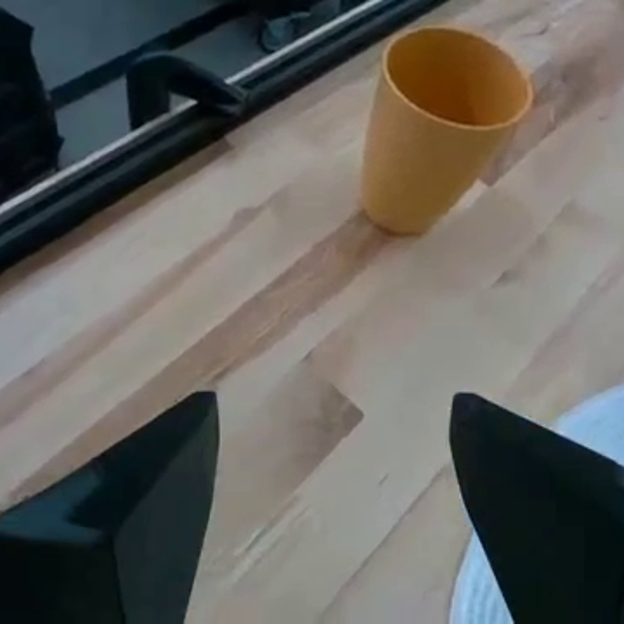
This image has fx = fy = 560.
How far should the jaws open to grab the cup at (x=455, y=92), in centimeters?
Close to 6.9 cm.
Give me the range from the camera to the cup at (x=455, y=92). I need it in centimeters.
The cup at (x=455, y=92) sits about 32.6 cm away.
